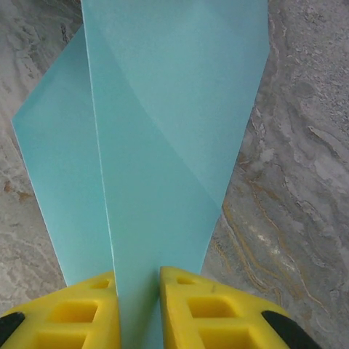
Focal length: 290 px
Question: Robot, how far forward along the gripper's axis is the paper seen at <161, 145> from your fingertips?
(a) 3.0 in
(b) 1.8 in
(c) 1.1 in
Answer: (c) 1.1 in

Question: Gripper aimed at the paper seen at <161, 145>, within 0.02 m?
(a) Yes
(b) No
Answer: (b) No

